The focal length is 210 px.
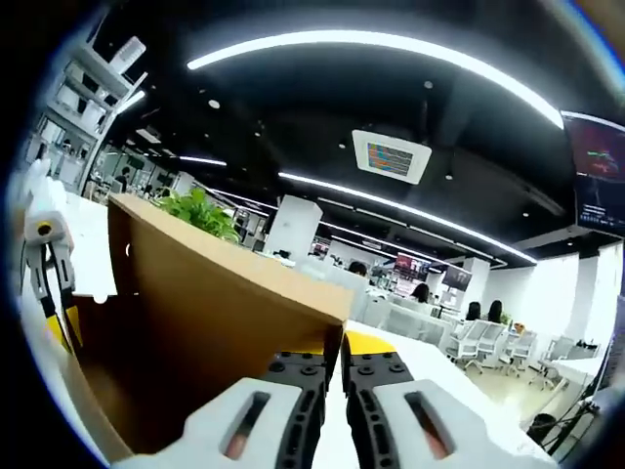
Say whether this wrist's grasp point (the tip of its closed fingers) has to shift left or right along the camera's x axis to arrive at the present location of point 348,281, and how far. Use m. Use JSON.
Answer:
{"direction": "right", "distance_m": 0.098}

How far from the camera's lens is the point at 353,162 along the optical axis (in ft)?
10.267

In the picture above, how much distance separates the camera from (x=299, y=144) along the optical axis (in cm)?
306.2

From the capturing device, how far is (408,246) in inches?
176.12

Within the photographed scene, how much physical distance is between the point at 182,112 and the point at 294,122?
2.472 meters

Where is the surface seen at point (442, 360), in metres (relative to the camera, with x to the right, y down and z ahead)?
(0.496, 0.534, 0.683)

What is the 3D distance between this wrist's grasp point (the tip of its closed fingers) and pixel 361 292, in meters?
1.065

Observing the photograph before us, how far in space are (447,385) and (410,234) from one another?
4.335m

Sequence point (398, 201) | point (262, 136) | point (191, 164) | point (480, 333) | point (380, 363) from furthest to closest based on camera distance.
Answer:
point (191, 164), point (398, 201), point (262, 136), point (480, 333), point (380, 363)

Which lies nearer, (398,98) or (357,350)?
(357,350)

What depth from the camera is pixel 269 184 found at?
4.585 m

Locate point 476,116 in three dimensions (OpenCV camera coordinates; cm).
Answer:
(147.6, -122.1, 140.1)

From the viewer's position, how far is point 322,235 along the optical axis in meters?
4.767

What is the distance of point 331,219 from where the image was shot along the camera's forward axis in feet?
15.415

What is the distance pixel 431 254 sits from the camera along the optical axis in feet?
14.602

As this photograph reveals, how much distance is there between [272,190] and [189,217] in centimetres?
423.9

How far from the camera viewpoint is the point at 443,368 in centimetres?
57.5

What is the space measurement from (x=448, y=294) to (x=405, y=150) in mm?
2603

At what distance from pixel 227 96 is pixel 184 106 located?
124.6 centimetres

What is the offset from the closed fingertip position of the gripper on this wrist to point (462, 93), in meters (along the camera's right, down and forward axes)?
(1.218, -1.394, 1.114)

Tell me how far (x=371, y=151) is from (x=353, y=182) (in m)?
1.313

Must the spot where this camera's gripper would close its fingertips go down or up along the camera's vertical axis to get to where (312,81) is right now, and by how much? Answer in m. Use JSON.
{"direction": "up", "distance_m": 1.758}

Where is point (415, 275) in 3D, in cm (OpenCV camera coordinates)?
(149.4, 64.4, 331.8)

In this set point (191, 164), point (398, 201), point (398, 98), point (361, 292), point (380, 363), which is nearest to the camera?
point (380, 363)

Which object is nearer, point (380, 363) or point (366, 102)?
point (380, 363)

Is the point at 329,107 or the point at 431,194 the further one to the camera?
the point at 431,194

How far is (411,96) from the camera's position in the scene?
1564 mm
